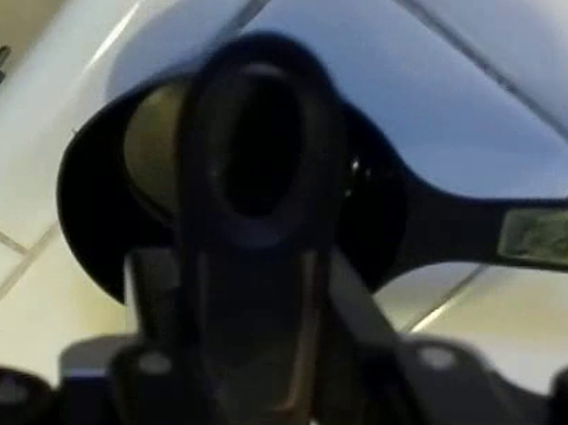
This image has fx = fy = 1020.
What distance is the handle at (263,144) from the camera at? -> Estimated at 0.158m.
What is the depth value of the surface at (161,310)? -> Roughly 0.144m.
What's the depth to the surface at (512,218)? -> About 0.274m.
Please tell me the depth of the surface at (161,349) as seen from the camera. -> Roughly 0.129m.
Pick the farther one: the surface at (424,414) or the surface at (85,328). -> I think the surface at (85,328).
the depth at the surface at (201,225)? -> Roughly 0.149m.
please estimate depth for the surface at (363,307) -> Roughly 0.151m from the viewpoint.
How far is the surface at (424,414) located from the handle at (263,144)? -> My estimate is 0.053m.
